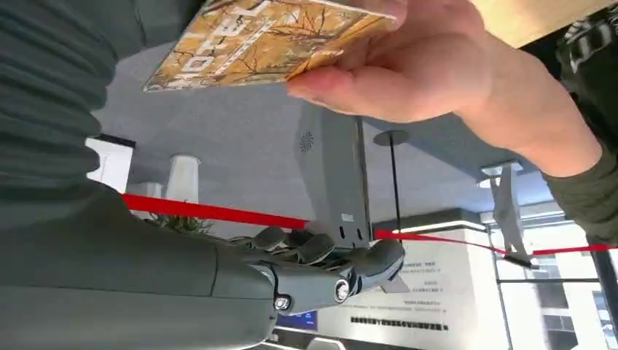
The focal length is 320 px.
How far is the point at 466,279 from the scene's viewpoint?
175.98 inches

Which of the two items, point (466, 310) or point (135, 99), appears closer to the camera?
point (135, 99)

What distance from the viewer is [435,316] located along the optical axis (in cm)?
463.2

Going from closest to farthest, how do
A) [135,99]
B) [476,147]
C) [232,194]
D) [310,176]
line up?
[310,176] → [135,99] → [476,147] → [232,194]

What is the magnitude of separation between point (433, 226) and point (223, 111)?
13.133 ft

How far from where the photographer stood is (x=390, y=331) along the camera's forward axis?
508.8cm

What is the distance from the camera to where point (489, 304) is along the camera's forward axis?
14.572 ft

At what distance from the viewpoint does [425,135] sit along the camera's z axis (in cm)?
253.0

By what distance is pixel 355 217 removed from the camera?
4.190ft

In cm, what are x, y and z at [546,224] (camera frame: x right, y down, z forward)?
(357.5, 71.0, 470.6)

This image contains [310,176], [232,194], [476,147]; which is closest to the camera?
[310,176]

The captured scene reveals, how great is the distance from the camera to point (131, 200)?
0.988 meters

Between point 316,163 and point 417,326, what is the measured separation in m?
4.499

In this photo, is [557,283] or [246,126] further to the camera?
[557,283]

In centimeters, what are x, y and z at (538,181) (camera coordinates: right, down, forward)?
(265.6, 5.5, 362.1)

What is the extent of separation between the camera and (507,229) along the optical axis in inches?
116.44

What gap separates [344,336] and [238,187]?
11.884 feet

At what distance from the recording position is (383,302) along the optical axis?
5289 millimetres

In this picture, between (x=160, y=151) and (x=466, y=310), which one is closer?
(x=160, y=151)

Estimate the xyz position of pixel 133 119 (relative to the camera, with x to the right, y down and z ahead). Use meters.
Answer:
(-1.264, -0.416, 2.250)

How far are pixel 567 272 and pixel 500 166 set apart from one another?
89.94 inches

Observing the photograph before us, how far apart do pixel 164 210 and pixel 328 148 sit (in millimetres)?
663

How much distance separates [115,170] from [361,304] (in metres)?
4.543
